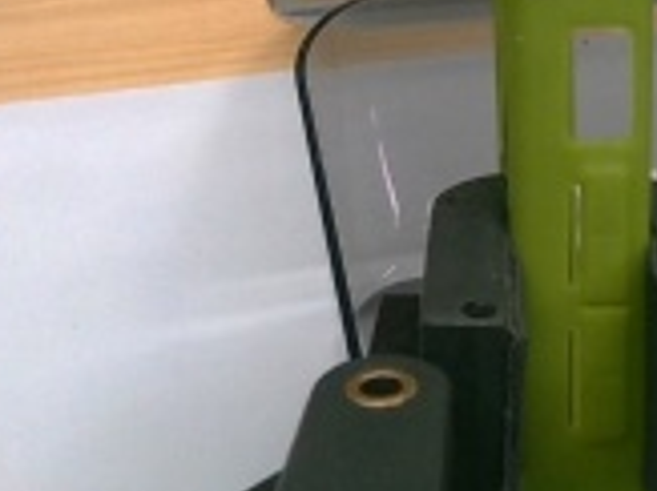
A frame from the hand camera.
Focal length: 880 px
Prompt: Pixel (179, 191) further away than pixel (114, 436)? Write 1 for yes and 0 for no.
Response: 1

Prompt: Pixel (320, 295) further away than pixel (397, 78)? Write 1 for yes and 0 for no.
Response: 1

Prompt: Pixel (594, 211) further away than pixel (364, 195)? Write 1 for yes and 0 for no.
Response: 0

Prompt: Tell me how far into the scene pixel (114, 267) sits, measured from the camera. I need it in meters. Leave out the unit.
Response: 0.257

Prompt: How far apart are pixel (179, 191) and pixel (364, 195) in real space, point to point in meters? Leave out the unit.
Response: 0.056

